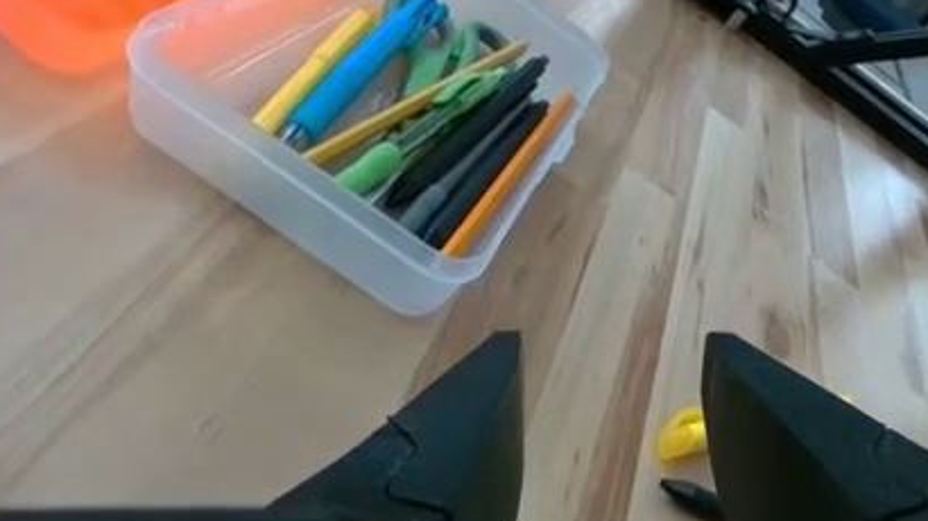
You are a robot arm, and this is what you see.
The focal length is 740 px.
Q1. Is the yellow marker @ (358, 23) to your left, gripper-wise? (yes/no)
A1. yes

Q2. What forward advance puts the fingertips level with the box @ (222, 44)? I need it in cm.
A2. about 19.0cm

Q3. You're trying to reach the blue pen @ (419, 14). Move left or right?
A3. left

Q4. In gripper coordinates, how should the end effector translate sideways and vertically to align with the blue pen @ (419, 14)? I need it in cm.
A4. 7.5cm to the left, 3.9cm up

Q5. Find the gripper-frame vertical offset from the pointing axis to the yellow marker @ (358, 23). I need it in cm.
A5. 3.6cm up

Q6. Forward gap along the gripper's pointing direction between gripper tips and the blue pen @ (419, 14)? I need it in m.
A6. about 0.262m

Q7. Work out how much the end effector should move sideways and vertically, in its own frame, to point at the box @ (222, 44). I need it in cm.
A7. 13.8cm to the left, 3.2cm up

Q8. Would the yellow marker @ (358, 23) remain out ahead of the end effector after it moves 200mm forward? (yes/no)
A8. yes

